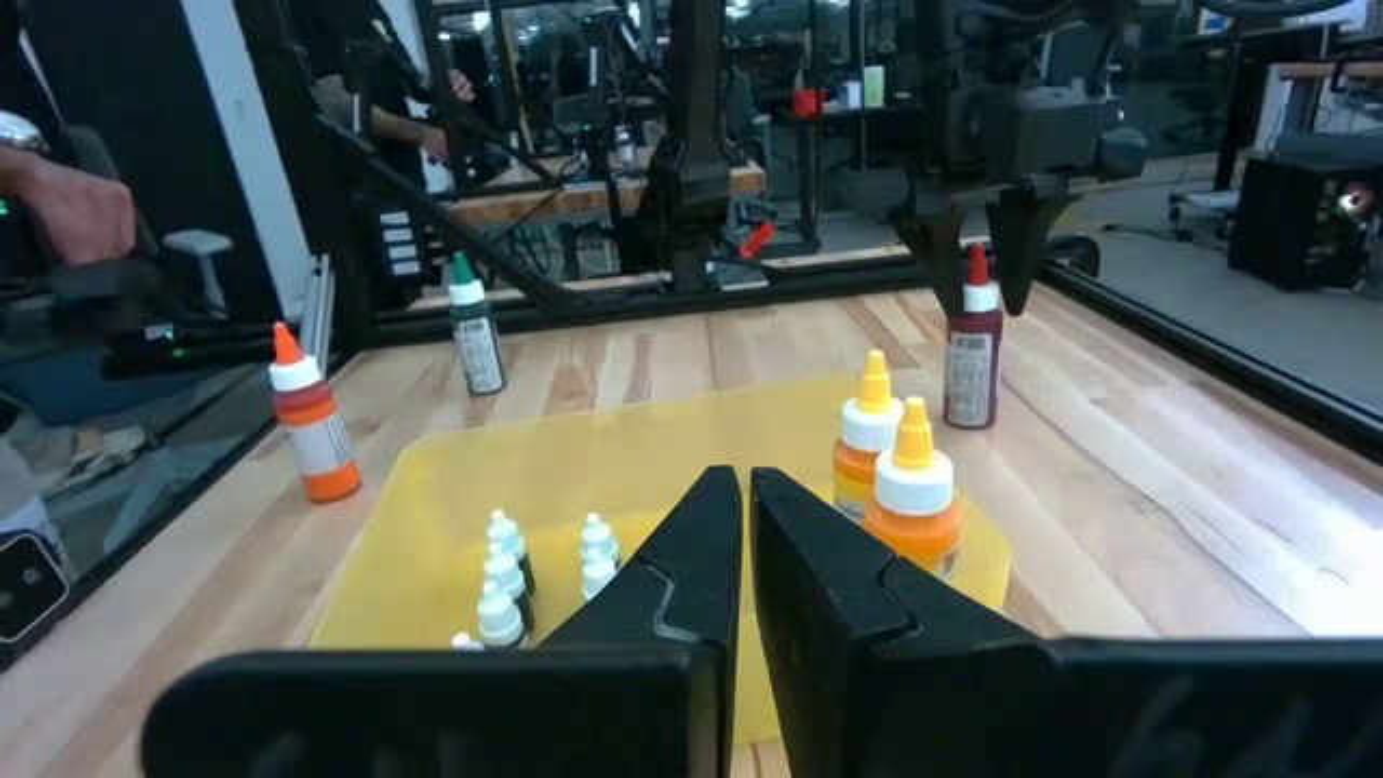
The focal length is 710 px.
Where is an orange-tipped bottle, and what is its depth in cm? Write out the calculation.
Location: (915, 508)
Edges: (875, 473), (954, 493)
Size in the image = sqrt((954 - 875)**2 + (493 - 473)**2) = 81 px
True size ~ 2.8 cm
Distance = focal length * true size / size in the image = 710 * 2.8 / 81 = 24.5 cm
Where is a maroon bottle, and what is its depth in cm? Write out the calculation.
Location: (977, 327)
Edges: (969, 426), (979, 245)
Size in the image = sqrt((979 - 969)**2 + (426 - 245)**2) = 181 px
True size ~ 11.8 cm
Distance = focal length * true size / size in the image = 710 * 11.8 / 181 = 46.3 cm
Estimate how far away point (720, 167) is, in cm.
69.2
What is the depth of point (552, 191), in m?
1.772
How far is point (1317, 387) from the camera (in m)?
0.431
